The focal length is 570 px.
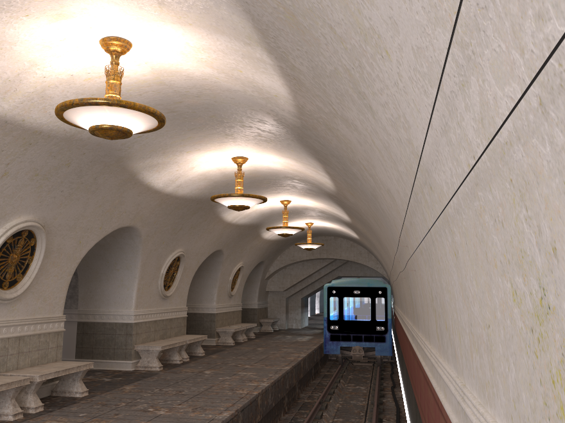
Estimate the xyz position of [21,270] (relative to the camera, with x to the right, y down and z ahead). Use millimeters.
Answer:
(-3742, 842, 8124)

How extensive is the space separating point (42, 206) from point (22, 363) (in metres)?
2.36

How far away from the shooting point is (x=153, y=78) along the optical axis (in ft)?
20.8

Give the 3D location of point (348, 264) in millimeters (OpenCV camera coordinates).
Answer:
(3054, 2435, 26273)

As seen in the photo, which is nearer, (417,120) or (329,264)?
(417,120)

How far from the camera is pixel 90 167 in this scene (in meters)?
8.21

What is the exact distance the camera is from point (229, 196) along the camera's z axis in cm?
959

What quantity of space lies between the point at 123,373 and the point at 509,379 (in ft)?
35.4

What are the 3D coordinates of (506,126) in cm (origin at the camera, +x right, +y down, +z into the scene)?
(44, -17, 113)

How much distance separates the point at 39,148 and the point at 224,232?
29.3 feet

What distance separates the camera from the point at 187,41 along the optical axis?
520 centimetres

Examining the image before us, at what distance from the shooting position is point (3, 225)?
746cm

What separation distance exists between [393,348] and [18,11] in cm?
2570

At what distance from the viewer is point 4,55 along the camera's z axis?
17.3 ft

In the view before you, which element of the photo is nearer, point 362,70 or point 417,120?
point 417,120

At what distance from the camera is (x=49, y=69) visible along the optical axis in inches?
226

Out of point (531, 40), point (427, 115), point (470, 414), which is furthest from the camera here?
point (470, 414)

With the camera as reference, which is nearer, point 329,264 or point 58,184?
point 58,184

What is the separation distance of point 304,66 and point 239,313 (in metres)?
17.3

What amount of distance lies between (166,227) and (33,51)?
7071 millimetres

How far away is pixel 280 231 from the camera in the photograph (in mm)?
14499

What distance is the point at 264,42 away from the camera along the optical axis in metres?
4.31

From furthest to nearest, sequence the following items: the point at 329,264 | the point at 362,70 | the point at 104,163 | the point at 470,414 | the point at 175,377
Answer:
the point at 329,264 > the point at 175,377 > the point at 104,163 > the point at 362,70 > the point at 470,414
